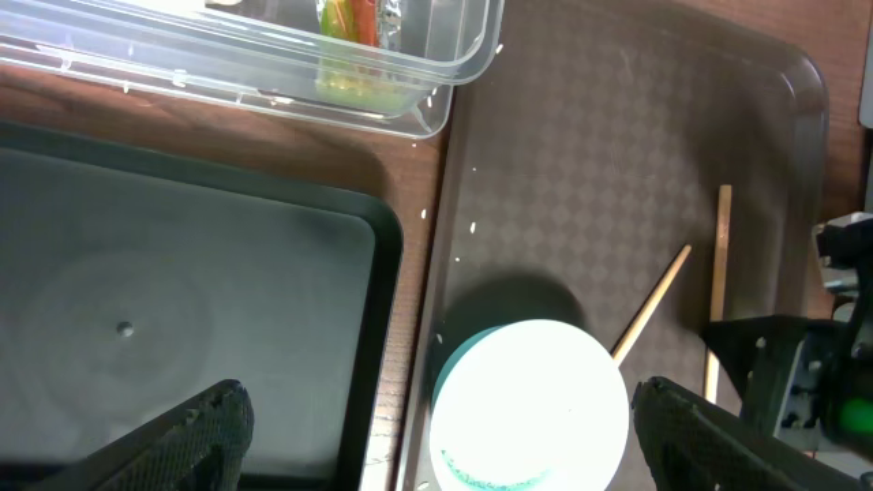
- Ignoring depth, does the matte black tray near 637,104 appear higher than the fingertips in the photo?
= yes
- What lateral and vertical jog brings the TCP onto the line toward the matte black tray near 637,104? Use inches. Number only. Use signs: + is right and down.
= (+5.6, -1.0)
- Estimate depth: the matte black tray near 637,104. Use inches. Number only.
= 12.4
